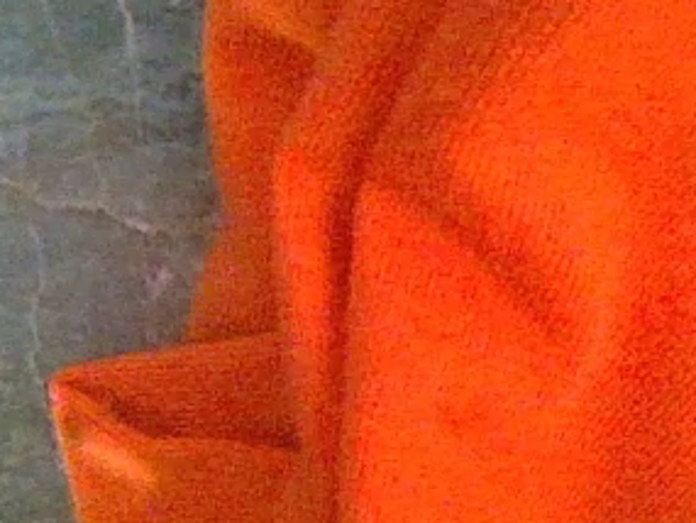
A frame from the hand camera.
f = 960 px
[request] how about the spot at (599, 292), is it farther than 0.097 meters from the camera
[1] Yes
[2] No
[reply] [2] No
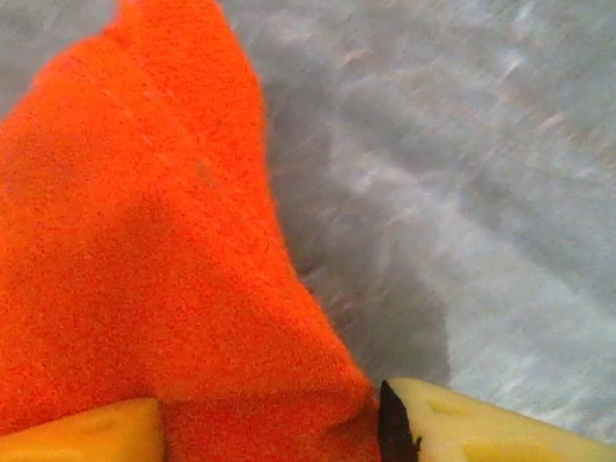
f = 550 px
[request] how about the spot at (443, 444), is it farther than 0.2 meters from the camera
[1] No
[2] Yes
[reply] [1] No
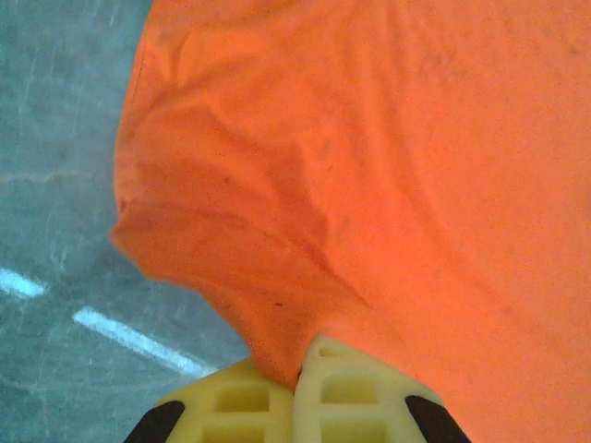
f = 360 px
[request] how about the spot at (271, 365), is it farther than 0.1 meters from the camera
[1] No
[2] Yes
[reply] [1] No
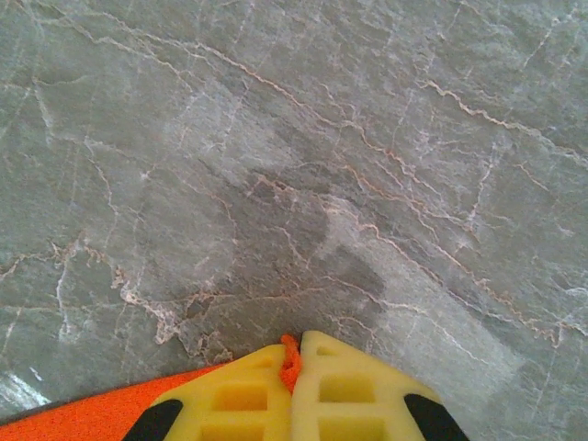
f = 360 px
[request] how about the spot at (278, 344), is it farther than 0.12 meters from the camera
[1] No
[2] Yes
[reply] [1] No
